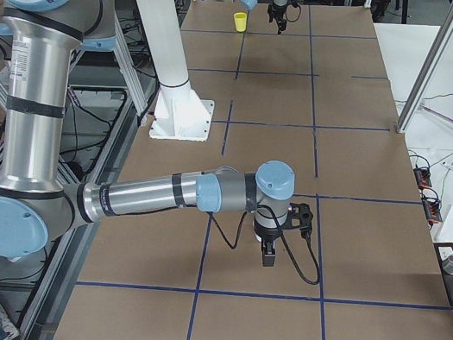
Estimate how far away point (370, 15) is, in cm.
207.7
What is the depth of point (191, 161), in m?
1.342
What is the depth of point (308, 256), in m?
1.094
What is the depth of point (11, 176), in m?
0.562
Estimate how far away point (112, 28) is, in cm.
67.7
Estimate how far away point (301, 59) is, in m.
1.784
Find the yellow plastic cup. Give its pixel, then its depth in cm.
(240, 18), 191.4 cm
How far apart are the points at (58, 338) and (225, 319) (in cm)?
49.4
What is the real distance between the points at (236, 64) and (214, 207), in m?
1.381
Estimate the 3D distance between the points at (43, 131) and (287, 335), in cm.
79.9
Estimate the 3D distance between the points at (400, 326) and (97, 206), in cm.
90.5
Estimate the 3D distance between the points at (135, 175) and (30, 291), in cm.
108.2
